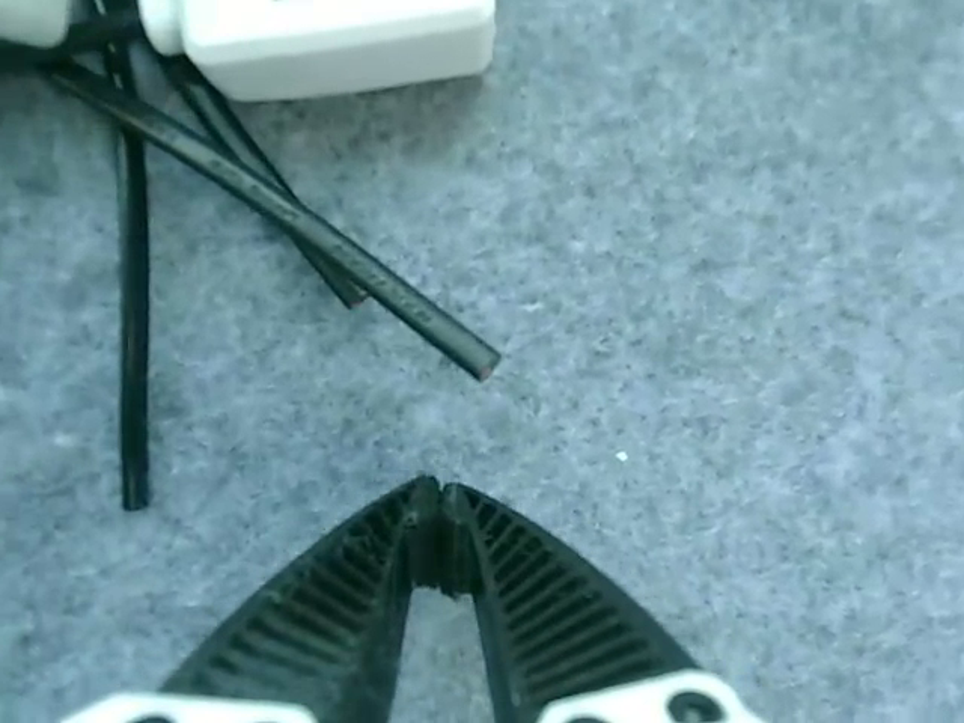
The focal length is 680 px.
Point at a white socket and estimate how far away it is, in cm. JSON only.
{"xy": [333, 36], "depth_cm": 10.7}
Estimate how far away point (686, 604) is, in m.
0.13
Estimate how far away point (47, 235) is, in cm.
12.4
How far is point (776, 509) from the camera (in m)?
0.13
